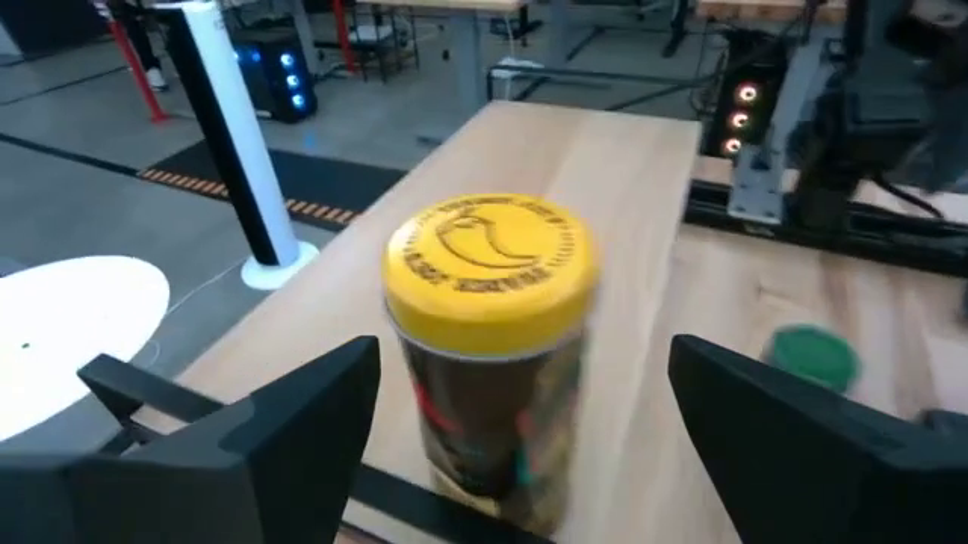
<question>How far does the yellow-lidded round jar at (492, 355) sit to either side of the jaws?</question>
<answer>0.9 cm to the left</answer>
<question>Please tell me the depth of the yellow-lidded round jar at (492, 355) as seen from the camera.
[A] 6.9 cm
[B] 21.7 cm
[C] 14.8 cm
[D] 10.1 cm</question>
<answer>D</answer>
